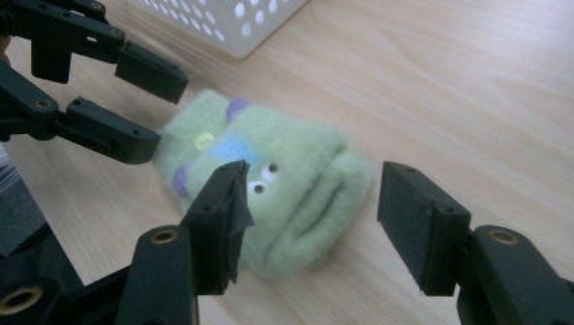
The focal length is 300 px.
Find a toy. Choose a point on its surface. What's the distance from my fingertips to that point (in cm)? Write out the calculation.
Where the fingertips would meet: at (309, 179), depth ≈ 11.2 cm
Toy: at (298, 163), depth ≈ 13.0 cm
Forward = object depth - fingertip depth = 13.0 - 11.2 = 1.8 cm
Right of the fingertips ≈ -0.3 cm
Down from the fingertips ≈ -0.6 cm
Distance = sqrt(forward^2 + right^2 + down^2) = sqrt(1.8^2 + (-0.3)^2 + (-0.6)^2) = 1.9 cm
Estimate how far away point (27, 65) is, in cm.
29.1
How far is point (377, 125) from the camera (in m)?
0.18
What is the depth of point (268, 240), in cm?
12.9
